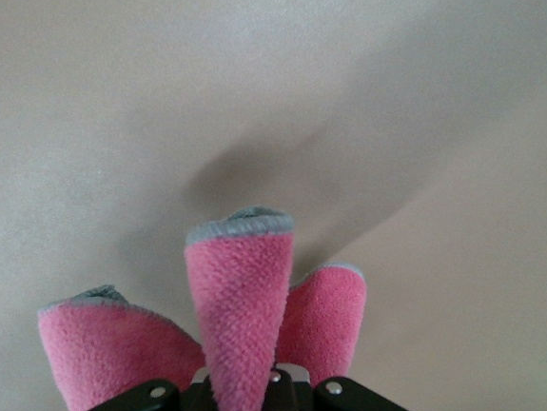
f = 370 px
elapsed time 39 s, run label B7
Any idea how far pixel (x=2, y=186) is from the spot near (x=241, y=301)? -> Around 9.2 inches.
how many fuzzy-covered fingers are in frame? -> Three
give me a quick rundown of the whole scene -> Three gripper fingers in fuzzy pink covers with grey trim stick up from black mounts at the bottom of the frame. Behind them is a plain, pale beige-grey surface with soft shadows on it. No separate objects are visible.
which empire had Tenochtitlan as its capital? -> The Aztec Empire
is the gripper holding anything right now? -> No, nothing visible in its grasp
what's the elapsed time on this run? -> The elapsed time is 39 s.
